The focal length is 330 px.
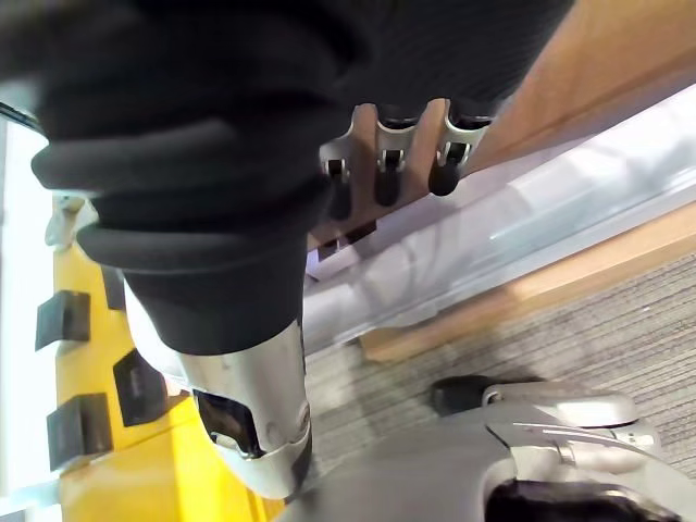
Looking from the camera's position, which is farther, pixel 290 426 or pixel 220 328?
pixel 290 426

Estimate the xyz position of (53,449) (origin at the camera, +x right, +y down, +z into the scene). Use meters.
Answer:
(-0.505, 0.309, 0.568)

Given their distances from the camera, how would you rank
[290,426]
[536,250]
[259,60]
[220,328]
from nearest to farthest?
[259,60]
[220,328]
[290,426]
[536,250]

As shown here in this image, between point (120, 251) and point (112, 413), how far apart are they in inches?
25.94

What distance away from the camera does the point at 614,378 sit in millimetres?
482

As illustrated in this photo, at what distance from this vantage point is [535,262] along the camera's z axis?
149 millimetres

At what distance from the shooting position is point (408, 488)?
12.4 cm

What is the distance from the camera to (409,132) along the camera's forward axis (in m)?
0.13

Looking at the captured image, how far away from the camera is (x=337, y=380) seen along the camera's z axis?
0.64 metres

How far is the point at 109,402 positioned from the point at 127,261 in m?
0.67

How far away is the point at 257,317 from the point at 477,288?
11.6 cm

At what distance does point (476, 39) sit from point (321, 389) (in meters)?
0.65

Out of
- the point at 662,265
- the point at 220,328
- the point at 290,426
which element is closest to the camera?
the point at 220,328

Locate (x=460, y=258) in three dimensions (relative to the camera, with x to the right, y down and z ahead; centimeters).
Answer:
(5.4, -0.7, 14.9)

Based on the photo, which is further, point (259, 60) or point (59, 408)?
point (59, 408)

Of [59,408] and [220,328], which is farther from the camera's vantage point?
[59,408]

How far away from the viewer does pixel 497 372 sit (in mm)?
538

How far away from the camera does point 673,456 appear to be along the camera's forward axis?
0.44 m

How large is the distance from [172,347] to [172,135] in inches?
2.19

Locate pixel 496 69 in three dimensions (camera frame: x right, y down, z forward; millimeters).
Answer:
(32, -42, 68)

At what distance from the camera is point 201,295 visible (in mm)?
72

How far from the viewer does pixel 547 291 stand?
0.40 metres

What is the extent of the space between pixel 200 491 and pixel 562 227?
0.54 m
